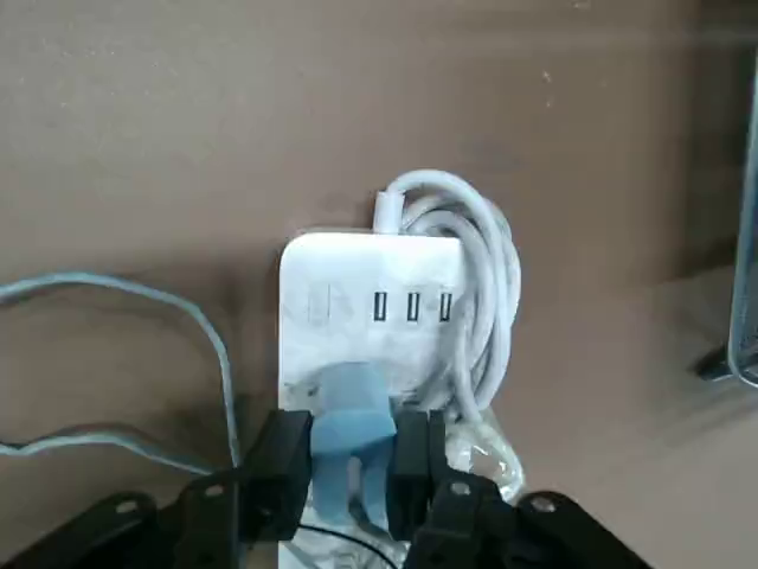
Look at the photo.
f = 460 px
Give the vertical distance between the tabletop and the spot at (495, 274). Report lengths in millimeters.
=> 55
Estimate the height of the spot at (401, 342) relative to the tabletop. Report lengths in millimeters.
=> 39
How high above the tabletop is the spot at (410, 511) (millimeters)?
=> 113
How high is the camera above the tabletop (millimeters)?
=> 202
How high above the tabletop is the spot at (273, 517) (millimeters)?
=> 107
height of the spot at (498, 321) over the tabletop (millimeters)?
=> 61
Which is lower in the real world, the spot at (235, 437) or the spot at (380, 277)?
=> spot at (235, 437)
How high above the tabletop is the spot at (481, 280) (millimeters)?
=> 53
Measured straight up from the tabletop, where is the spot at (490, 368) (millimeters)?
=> 63
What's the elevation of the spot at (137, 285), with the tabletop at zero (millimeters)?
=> 0
